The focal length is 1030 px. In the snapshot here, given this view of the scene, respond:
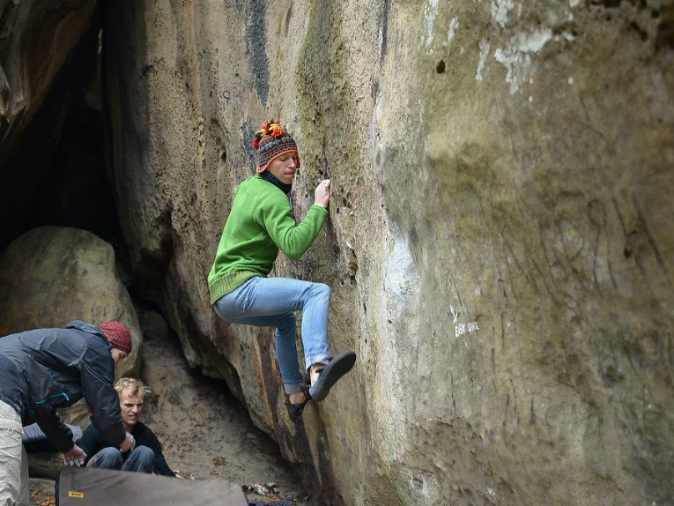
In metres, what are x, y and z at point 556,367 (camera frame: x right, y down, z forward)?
(0.86, 0.45, 4.12)

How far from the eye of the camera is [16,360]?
5.27m

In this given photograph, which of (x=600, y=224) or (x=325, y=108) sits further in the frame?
(x=325, y=108)

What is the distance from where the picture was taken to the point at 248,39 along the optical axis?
7.65 metres

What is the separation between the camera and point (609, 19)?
12.0 ft

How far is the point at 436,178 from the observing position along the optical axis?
455 cm

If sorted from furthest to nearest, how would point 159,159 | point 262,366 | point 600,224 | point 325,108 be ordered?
1. point 159,159
2. point 262,366
3. point 325,108
4. point 600,224

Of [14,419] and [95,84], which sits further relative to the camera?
[95,84]

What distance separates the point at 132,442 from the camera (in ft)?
19.2

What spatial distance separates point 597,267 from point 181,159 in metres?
5.74

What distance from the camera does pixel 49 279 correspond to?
9.38 metres

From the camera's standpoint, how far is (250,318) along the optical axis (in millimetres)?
6004

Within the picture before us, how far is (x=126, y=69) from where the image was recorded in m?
9.91

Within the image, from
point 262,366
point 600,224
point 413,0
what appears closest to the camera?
point 600,224

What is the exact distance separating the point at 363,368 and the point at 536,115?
2.24 meters

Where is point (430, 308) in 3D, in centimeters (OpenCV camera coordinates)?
(43, 25, 481)

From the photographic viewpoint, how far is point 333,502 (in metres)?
6.91

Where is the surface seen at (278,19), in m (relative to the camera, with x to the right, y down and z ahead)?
(-0.40, -1.61, 7.13)

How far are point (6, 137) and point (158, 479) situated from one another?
12.0 ft

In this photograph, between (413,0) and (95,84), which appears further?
(95,84)

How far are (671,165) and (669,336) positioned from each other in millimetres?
607

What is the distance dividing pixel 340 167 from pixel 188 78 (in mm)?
3314

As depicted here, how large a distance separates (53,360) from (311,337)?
137 centimetres
